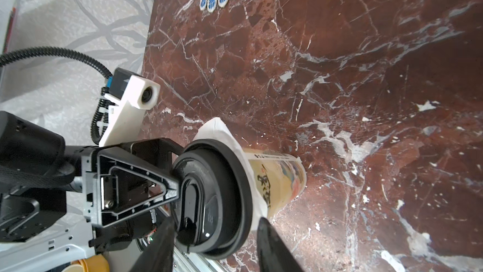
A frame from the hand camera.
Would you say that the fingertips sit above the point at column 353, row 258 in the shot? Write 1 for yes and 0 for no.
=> 1.
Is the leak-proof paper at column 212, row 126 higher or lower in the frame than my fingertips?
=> Higher.
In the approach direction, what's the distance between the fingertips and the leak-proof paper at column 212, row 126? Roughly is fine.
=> 3 inches.
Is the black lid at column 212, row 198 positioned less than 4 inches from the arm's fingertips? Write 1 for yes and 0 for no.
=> 1
